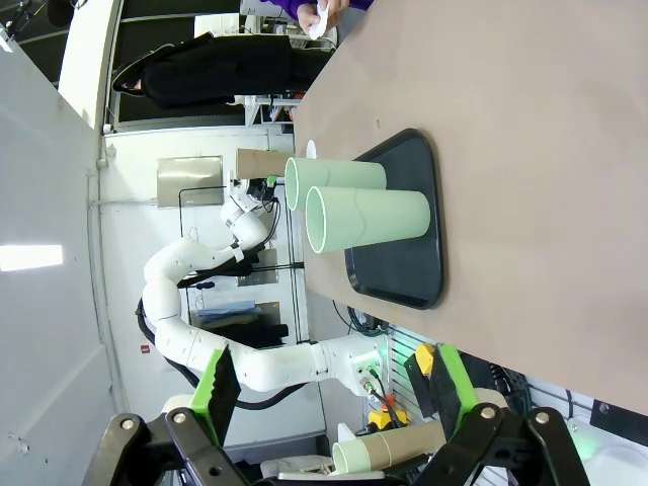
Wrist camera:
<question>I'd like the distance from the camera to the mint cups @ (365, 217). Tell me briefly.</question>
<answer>Looks like 46 centimetres.</answer>
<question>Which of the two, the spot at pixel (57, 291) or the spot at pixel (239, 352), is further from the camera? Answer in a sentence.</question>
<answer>My answer is the spot at pixel (57, 291).</answer>
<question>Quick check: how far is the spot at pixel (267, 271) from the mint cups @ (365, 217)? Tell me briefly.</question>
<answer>About 390 centimetres.</answer>
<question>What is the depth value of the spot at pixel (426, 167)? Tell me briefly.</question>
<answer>Approximately 48 centimetres.</answer>
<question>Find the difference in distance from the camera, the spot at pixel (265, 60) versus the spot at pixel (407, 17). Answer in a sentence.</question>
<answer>It's 160 centimetres deeper.</answer>
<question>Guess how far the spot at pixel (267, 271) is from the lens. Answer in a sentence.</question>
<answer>I'd say 427 centimetres.</answer>
